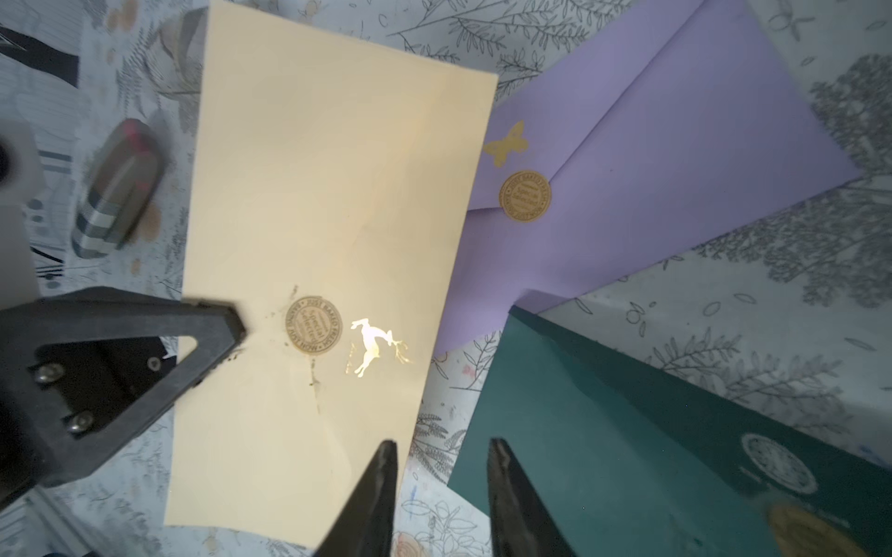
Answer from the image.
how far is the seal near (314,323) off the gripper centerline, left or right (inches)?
Seen from the wrist camera, the seal near (314,323) is offset from the fingertips by 2.3 in to the left.

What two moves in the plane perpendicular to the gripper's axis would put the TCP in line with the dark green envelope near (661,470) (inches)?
To center the dark green envelope near (661,470) on the tool axis, the gripper moves 3.9 in to the right and 1.9 in down.

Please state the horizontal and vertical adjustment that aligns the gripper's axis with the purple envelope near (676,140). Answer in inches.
To line the gripper up with the purple envelope near (676,140) in its own frame, it should move 4.2 in to the right and 3.0 in up.

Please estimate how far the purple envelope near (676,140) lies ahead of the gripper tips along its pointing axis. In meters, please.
To be level with the purple envelope near (676,140), the gripper must still advance 0.093 m.

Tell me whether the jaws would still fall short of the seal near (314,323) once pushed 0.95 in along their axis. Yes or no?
yes

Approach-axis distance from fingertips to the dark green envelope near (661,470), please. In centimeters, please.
The along-axis distance from the fingertips to the dark green envelope near (661,470) works out to 2.9 cm.

